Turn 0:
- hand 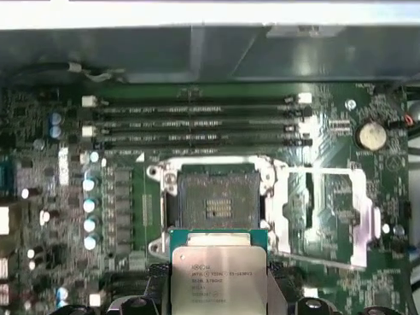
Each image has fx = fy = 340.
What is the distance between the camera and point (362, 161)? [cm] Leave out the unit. 25.5
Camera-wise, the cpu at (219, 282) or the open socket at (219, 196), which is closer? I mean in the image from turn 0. cpu
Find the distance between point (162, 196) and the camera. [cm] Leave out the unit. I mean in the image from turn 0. 24.0
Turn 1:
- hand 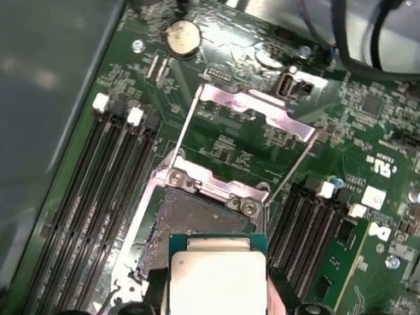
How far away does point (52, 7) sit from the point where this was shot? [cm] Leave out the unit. 12.5
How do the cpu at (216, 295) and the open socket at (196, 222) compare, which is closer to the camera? cpu
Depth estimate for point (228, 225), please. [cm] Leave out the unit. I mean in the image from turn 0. 24.8
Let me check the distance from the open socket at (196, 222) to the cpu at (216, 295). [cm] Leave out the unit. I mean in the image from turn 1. 5.8
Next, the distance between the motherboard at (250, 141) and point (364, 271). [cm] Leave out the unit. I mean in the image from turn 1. 10.8
